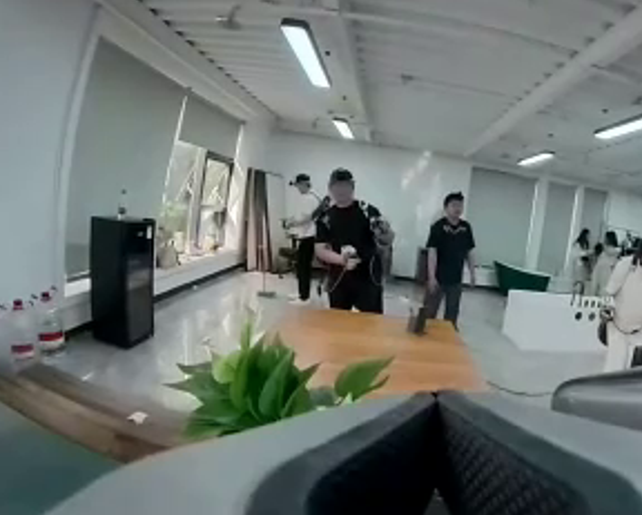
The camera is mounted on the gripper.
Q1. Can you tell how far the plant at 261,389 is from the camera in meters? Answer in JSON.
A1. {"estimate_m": 0.33}

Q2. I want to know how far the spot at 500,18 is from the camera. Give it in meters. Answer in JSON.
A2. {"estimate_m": 1.81}

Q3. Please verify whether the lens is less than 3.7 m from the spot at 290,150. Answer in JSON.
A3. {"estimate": false}

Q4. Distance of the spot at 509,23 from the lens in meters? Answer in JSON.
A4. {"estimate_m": 1.81}

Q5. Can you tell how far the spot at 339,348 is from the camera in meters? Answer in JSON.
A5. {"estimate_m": 1.55}

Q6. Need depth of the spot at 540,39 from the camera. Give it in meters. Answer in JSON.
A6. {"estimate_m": 1.85}

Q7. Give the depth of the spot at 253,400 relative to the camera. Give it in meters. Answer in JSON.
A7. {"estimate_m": 0.32}

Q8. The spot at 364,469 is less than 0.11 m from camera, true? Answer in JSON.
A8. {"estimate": true}

